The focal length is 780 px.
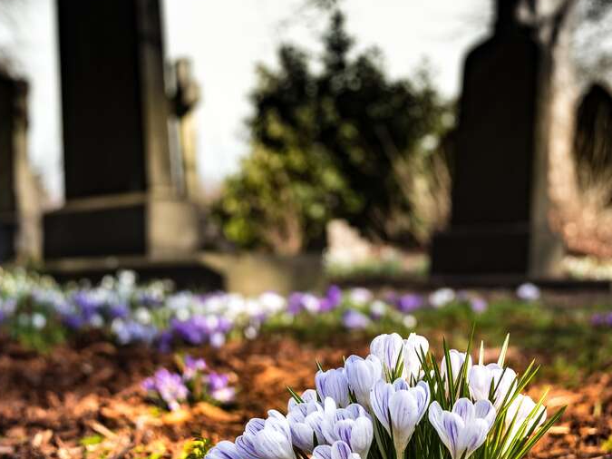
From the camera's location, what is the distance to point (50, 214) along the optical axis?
26.1 ft

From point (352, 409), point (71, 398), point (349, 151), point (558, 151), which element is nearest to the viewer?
point (352, 409)

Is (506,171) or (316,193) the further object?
(316,193)

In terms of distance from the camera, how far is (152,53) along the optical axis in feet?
22.8

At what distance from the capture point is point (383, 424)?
4.26ft

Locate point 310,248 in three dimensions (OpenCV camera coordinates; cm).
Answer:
(9, 36, 1499)

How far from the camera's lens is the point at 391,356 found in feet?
4.80

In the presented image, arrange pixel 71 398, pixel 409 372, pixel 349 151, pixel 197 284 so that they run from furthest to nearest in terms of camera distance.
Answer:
pixel 349 151, pixel 197 284, pixel 71 398, pixel 409 372

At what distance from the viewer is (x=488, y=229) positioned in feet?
31.1

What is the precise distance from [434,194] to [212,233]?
421cm

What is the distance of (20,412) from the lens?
2.60 meters

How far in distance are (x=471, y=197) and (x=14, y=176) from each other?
7.63 meters

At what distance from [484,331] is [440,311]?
31.3 inches

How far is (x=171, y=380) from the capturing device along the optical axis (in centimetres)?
247

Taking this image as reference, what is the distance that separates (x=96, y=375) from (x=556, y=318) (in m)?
3.63

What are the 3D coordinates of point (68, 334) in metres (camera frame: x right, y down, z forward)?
(-1.38, 0.61, 4.51)

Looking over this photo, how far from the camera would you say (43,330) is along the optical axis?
15.2 ft

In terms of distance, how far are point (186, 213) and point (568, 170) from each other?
8328 millimetres

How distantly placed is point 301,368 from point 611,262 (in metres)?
10.2

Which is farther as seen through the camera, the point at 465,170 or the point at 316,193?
the point at 316,193

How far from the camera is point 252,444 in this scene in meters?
1.21

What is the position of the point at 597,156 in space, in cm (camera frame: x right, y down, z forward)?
(546, -137, 1456)

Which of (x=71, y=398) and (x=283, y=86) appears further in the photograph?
(x=283, y=86)
